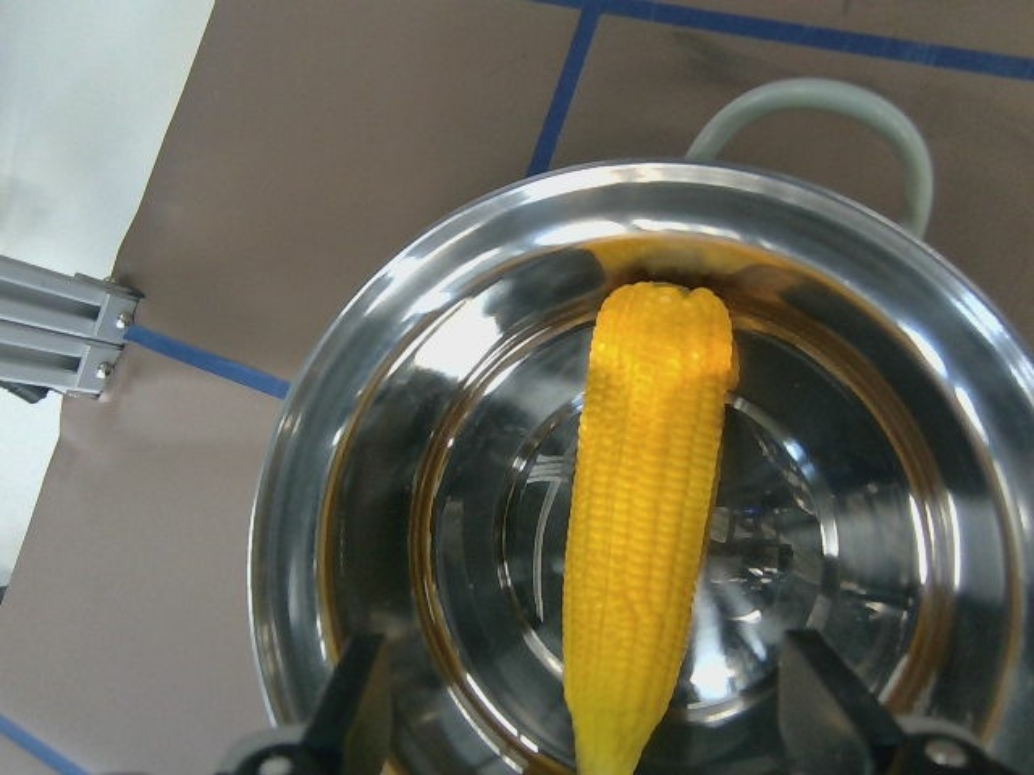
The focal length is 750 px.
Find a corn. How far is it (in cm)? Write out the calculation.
Position in the image: (663, 362)
Edges: (571, 521), (703, 540)
Span in pixels = sqrt((703 - 571)^2 + (540 - 521)^2) = 133 px
Real span: about 4.3 cm
Distance = focal length * real span / span in pixels = 750 * 4.3 / 133 = 24.2 cm
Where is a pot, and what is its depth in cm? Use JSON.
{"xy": [874, 504], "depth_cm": 24.7}
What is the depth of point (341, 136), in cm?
40.1
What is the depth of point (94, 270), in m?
0.450
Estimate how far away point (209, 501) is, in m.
0.398
